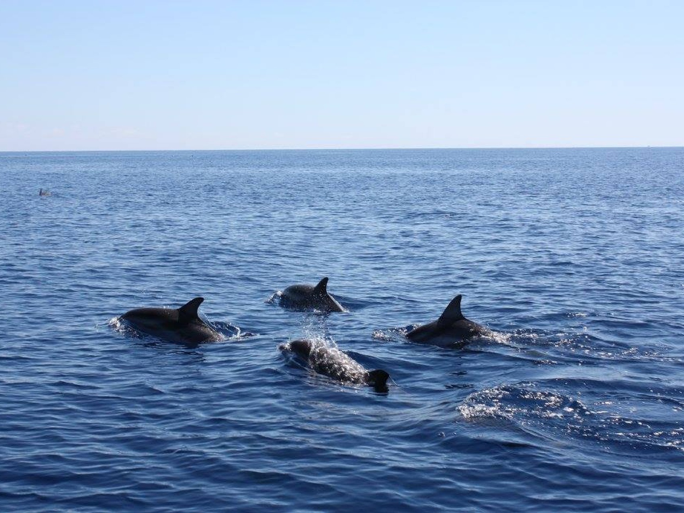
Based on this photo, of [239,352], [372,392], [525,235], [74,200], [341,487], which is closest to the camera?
[341,487]

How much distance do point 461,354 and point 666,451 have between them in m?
6.96

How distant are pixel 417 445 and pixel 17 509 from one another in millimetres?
6345

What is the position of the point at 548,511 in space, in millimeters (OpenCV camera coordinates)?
(2916, 3605, 10953)

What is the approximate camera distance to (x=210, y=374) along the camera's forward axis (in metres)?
17.8

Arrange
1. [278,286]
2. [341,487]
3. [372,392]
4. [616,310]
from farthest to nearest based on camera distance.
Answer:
[278,286]
[616,310]
[372,392]
[341,487]

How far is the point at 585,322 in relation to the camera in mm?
22865

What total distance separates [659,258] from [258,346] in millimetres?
23140

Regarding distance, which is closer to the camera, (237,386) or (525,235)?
(237,386)

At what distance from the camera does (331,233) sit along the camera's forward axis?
161 ft

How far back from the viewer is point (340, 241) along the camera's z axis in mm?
44916

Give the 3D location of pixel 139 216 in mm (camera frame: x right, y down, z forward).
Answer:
(-15218, -3029, 58899)

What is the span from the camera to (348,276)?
1276 inches

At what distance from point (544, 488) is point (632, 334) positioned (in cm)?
1099

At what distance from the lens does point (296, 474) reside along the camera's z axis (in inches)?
485

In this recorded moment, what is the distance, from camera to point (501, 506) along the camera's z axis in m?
11.2

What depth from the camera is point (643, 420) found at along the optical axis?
569 inches

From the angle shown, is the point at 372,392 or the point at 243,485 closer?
the point at 243,485

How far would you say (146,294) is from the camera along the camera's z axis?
2721 cm

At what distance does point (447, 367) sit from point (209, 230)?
3374 centimetres

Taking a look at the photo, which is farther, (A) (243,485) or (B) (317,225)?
(B) (317,225)

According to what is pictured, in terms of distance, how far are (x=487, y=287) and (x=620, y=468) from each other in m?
17.2

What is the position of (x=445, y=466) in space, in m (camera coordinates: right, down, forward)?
(1.67, 3.39, 12.57)
